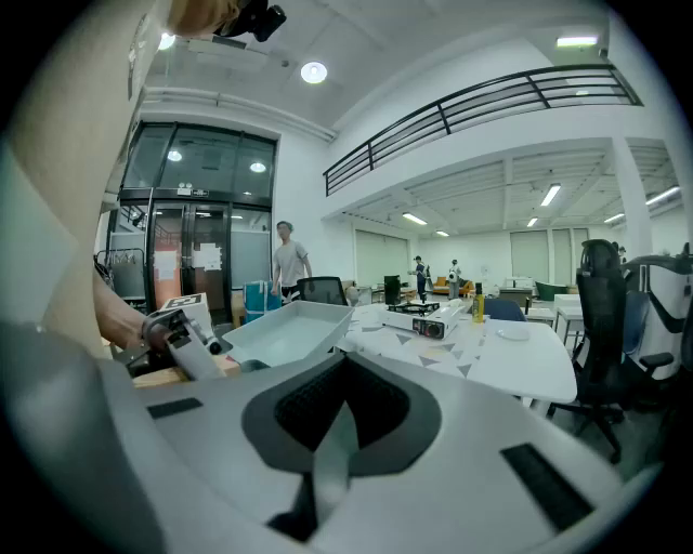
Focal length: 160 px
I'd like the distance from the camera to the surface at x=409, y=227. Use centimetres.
~578.7 cm
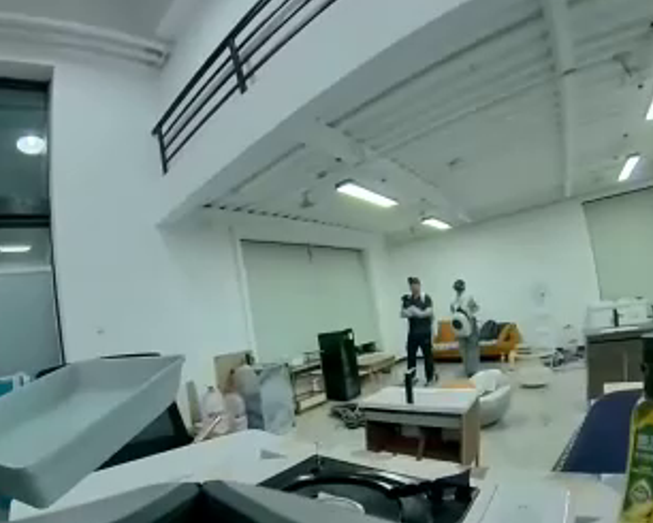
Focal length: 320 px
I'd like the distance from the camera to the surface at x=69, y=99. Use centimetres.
~280.9 cm
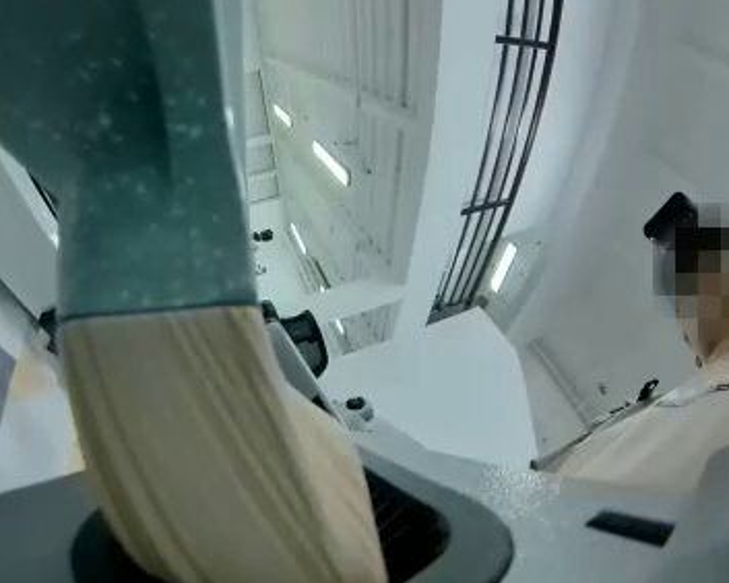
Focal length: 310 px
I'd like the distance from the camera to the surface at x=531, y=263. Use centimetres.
~433.3 cm
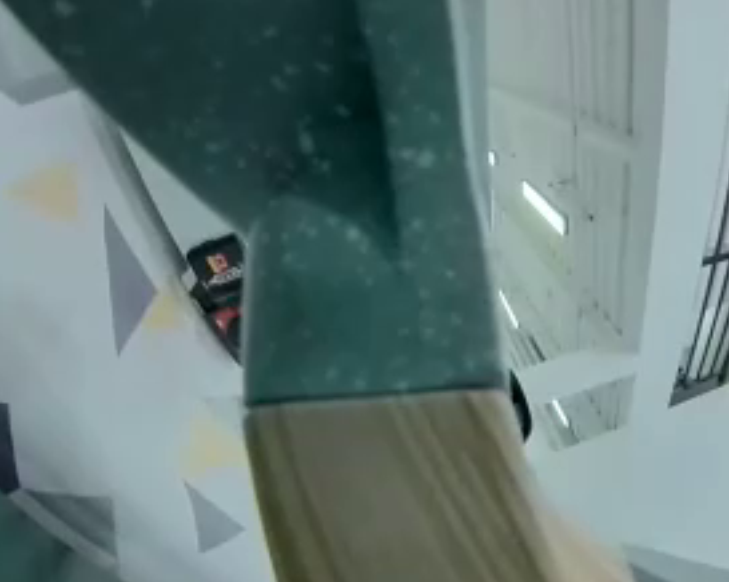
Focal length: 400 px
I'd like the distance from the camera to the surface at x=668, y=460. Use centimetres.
~234.8 cm
